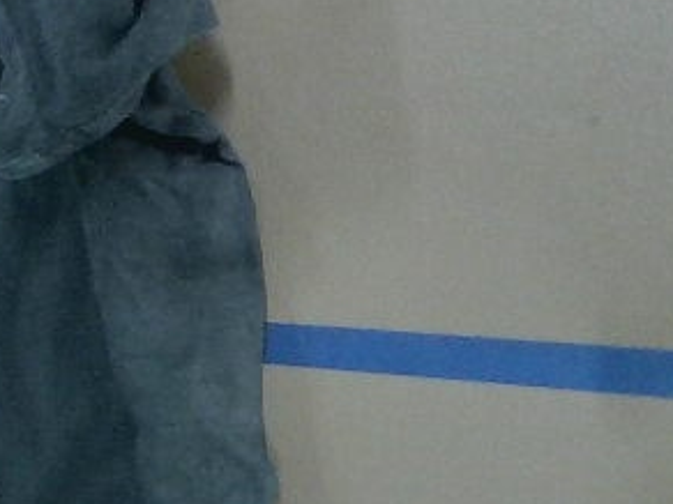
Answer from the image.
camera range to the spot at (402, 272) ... 9.5 inches
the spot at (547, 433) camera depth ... 9.2 inches
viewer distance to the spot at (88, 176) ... 9.9 inches
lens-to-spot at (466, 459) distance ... 9.4 inches
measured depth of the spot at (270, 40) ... 9.8 inches
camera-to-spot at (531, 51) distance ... 9.1 inches
